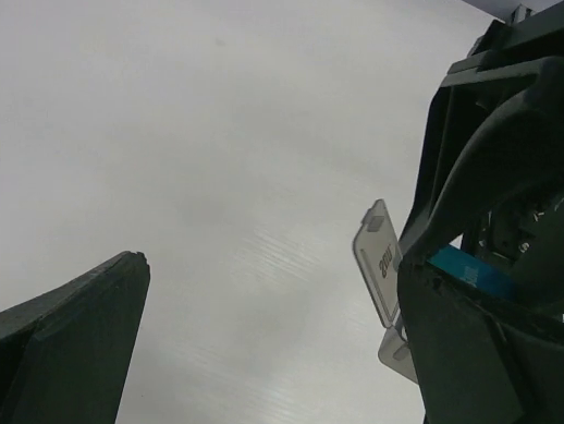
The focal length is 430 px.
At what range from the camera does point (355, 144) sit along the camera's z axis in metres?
0.469

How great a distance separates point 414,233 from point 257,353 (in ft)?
0.781

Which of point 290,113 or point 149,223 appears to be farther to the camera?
point 290,113

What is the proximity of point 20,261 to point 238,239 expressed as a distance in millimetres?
183

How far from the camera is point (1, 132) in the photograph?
15.21 inches

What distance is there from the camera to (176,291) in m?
0.367

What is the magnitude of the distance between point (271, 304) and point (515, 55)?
11.62 inches

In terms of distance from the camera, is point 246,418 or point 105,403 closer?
point 105,403

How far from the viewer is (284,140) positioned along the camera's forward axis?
17.73 inches

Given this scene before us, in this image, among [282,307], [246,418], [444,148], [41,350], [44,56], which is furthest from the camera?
[44,56]

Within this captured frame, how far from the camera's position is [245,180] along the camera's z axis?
0.422m

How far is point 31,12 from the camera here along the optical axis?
1.450ft

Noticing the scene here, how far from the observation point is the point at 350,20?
1.774 ft

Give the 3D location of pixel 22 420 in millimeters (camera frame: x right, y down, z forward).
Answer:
(-47, 37, 76)

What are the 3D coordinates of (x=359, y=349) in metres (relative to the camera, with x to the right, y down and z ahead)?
(0.070, 0.123, 0.383)

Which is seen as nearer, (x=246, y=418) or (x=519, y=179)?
(x=519, y=179)

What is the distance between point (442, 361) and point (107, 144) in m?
0.375

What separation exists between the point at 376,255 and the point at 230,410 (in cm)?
25.8

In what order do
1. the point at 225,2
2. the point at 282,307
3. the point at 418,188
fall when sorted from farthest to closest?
the point at 225,2 > the point at 282,307 > the point at 418,188

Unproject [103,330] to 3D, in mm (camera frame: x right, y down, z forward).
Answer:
(-47, 31, 111)

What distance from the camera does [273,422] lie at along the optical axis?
0.345m

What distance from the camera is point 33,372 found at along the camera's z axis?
0.260 feet

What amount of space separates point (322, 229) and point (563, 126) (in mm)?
340
